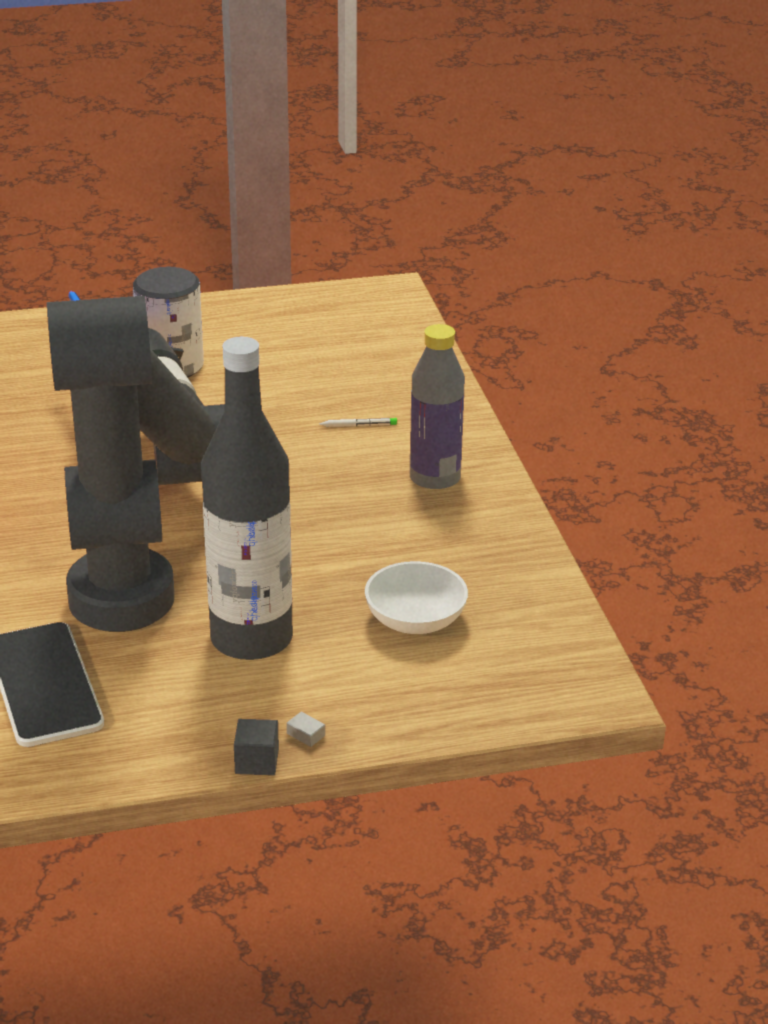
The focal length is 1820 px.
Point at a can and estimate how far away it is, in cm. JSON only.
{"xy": [174, 311], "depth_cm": 201.0}
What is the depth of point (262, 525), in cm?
156.6
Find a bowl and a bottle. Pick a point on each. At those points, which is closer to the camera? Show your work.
Bowl: pixel (416, 596), depth ≈ 171.8 cm
Bottle: pixel (247, 518), depth ≈ 155.8 cm
Depths: 155.8 < 171.8
Closer: bottle
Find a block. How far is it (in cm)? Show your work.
Location: (306, 729)
Edges: (289, 720), (321, 738)
Apparent size = √((321 − 289)² + (738 − 720)²) = 37 px
Actual size ≈ 3.2 cm
Depth = focal length × actual size ÷ apparent size = 1820 × 3.2 ÷ 37 = 157.4 cm
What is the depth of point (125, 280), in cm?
433.4
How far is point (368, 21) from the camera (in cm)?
588.5
